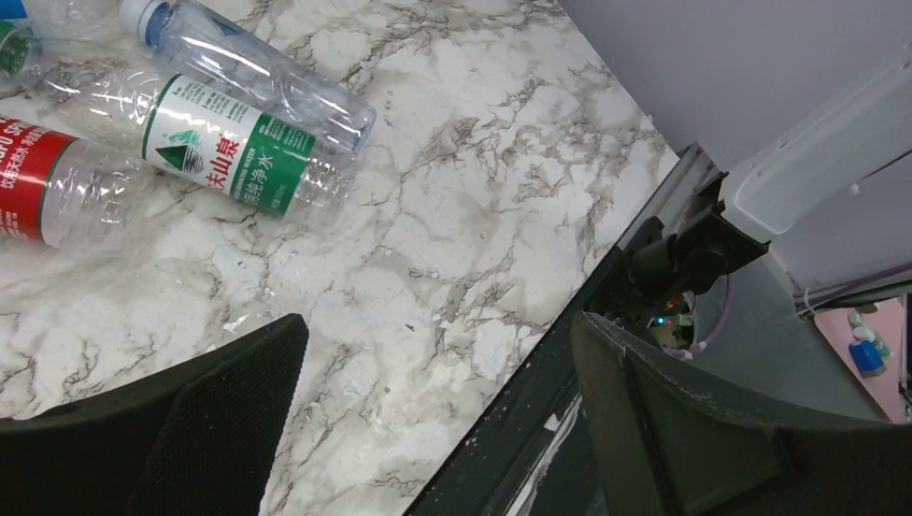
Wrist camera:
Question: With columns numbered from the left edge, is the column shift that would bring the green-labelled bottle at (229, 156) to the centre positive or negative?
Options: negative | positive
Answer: positive

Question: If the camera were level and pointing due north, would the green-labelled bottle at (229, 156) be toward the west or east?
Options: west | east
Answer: west

